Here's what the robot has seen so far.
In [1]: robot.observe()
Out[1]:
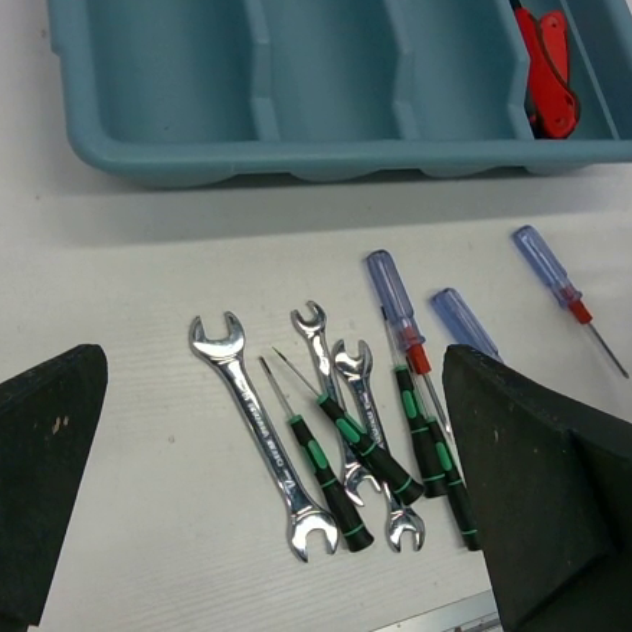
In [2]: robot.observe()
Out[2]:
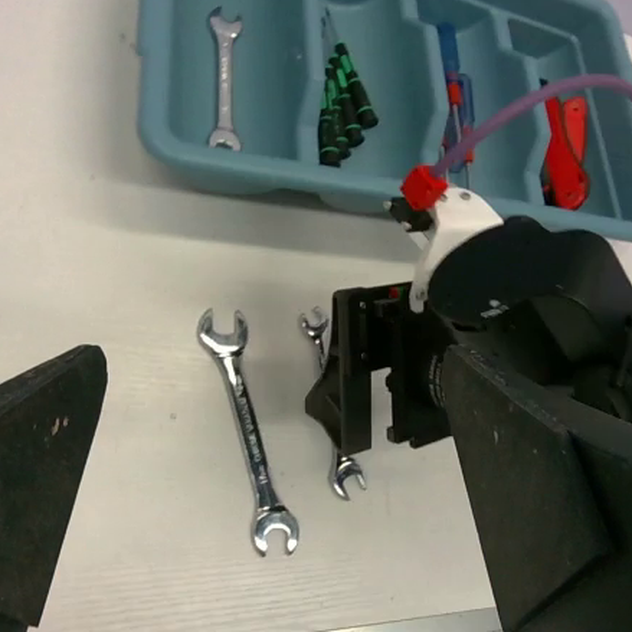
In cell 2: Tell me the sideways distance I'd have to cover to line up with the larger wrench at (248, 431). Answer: 1.1 inches left
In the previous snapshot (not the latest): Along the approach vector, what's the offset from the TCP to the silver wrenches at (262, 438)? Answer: 3.3 inches
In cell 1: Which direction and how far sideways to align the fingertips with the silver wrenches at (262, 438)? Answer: 0.6 inches left
